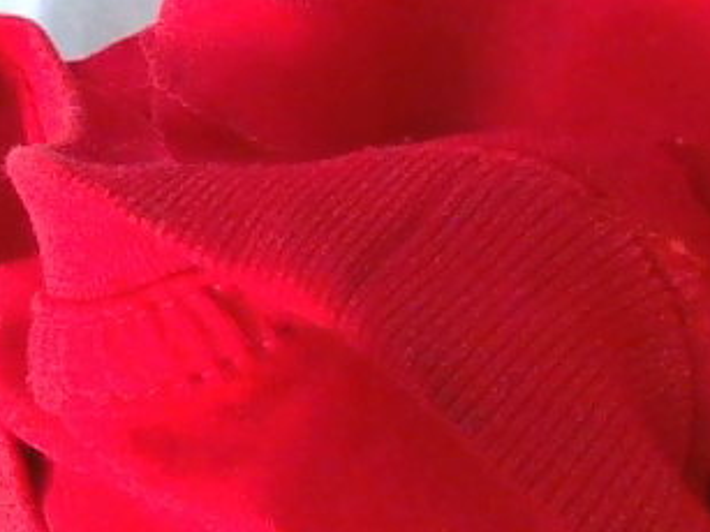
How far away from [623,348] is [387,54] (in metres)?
0.051

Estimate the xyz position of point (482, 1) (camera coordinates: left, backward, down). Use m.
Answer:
(-0.014, -0.101, -0.030)

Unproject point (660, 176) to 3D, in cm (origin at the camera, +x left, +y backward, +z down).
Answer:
(-2.9, -8.5, -0.9)

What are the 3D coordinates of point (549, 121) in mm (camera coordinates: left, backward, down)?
(-21, -95, -16)

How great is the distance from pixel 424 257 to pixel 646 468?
0.089 ft

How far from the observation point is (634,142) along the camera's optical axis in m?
0.088

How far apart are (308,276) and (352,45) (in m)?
0.040

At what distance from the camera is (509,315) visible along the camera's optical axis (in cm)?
8.2

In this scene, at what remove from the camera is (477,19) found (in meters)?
0.102

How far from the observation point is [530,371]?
80 mm

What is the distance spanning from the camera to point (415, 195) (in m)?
0.087

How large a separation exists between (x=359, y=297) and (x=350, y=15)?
45mm

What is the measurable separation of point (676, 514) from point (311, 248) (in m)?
0.041

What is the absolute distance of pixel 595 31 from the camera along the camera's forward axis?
0.089 metres

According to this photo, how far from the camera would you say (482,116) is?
0.338ft

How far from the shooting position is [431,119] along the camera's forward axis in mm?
109

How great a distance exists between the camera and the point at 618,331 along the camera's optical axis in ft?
0.262
